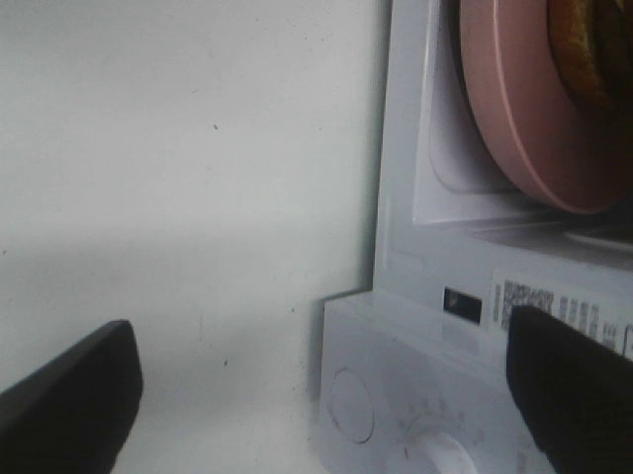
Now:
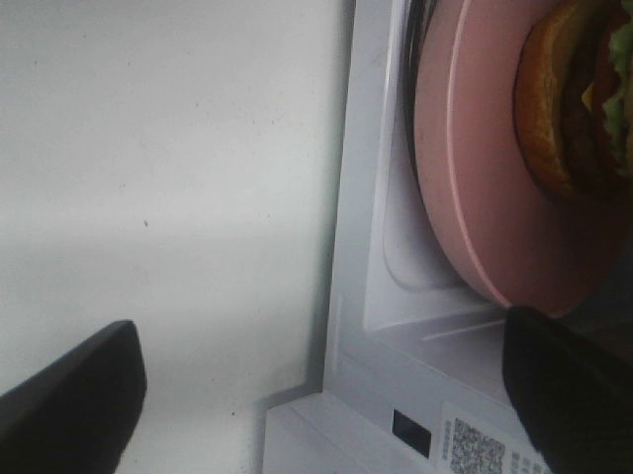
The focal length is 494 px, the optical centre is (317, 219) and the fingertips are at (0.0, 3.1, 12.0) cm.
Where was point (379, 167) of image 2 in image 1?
[425, 70]
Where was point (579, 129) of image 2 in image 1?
[612, 31]
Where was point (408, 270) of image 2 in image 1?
[453, 173]
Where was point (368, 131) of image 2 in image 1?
[414, 39]
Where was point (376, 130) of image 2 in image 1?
[423, 36]
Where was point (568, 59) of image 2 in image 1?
out of view
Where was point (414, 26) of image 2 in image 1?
out of view
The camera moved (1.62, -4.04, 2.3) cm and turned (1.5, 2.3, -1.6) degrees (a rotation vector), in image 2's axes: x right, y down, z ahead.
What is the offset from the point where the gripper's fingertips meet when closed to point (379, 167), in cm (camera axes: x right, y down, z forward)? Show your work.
Match in image 1: (425, 70)
Lens distortion: small
Corrected for the turn = (425, 70) rotated by (-1.5, -2.3, 1.6) degrees = (408, 88)
Parallax in y = 88 - 167 = -79 px
Pixels from centre = 88 - 219 = -131 px
Depth = (focal length × move down - pixels from centre × move ahead) / parallax = (494 × (-4.04) - (-131) × 2.3) / (-79) = (-1995.76 - (-301.3)) / (-79) = -1694.46 / (-79) = 21.4 cm
Right of the camera = (x - centre x) × depth / focal length = (379 - 317) × 21.4 / 494 = 2.7 cm
Down from the camera = (y - centre y) × depth / focal length = (167 - 219) × 21.4 / 494 = -2.3 cm
Offset = (right, down, depth) - fingertips = (2.7, -2.3, 21.4) - (0.0, 3.1, 12.0) = (2.7, -5.4, 9.4) cm
Between the fingers? no
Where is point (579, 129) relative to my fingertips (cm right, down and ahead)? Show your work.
Match in image 1: (612, 31)
Lens distortion: small
Corrected for the turn = (612, 31) rotated by (-1.5, -2.3, 1.6) degrees = (588, 57)
Parallax in y = 57 - 129 = -72 px
Pixels from centre = 57 - 219 = -162 px
Depth = (focal length × move down - pixels from centre × move ahead) / parallax = (494 × (-4.04) - (-162) × 2.3) / (-72) = (-1995.76 - (-372.6)) / (-72) = -1623.16 / (-72) = 22.5 cm
Right of the camera ≈ 11.7 cm
Down from the camera ≈ -4.0 cm
Offset = (right, down, depth) - fingertips = (11.7, -4.0, 22.5) - (0.0, 3.1, 12.0) = (11.7, -7.1, 10.5) cm
Between the fingers? no
